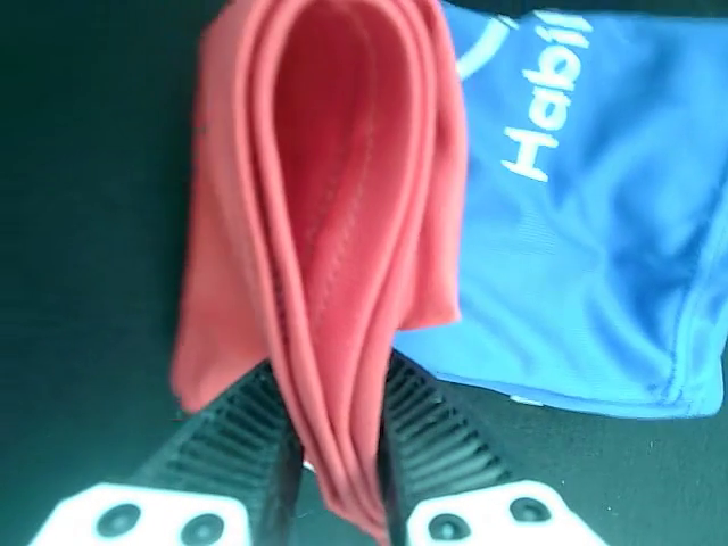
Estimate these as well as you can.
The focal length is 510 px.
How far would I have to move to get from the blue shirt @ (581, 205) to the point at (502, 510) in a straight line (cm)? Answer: Approx. 18.5 cm.
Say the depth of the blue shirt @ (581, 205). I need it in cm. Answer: Approx. 23.2 cm.
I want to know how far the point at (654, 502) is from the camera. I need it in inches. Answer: Approx. 10.7 in.
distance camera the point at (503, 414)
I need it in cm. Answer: Approx. 26.0 cm.
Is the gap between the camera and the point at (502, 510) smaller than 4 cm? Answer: No.
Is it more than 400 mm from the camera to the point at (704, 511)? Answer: No.
